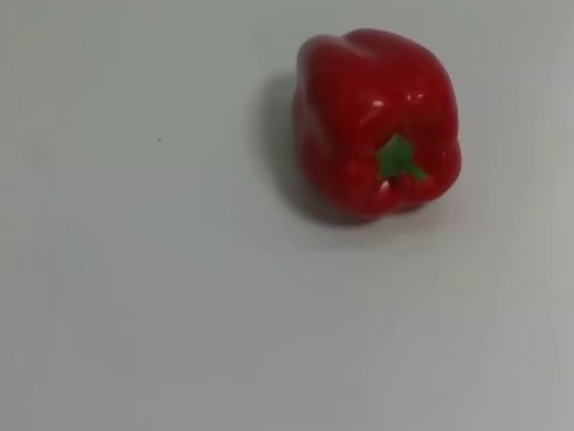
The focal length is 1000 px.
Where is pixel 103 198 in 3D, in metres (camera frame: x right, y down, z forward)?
(-0.082, -0.008, 0.450)

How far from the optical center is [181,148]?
0.468 meters

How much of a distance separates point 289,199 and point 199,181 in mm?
42

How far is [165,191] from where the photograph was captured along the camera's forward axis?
17.84 inches

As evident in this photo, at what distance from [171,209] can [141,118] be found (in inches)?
2.21

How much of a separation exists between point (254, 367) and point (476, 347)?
91 millimetres

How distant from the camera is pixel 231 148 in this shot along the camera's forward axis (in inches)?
18.46

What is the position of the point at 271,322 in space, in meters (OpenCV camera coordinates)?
(-0.006, 0.044, 0.417)

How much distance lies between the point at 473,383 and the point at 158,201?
0.519 feet

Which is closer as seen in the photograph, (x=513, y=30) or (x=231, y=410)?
(x=231, y=410)

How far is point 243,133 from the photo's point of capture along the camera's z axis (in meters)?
0.474

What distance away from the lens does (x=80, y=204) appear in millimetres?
447

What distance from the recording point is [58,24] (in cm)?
51.2

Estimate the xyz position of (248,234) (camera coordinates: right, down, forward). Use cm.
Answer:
(-1.7, 0.8, 44.1)

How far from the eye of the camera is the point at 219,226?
0.444 m

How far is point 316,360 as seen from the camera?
1.335ft

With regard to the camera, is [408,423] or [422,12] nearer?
[408,423]

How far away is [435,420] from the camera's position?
0.394 m

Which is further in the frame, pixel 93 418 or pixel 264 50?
pixel 264 50

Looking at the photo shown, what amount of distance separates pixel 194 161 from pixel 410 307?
0.121 metres

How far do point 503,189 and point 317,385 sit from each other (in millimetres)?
133
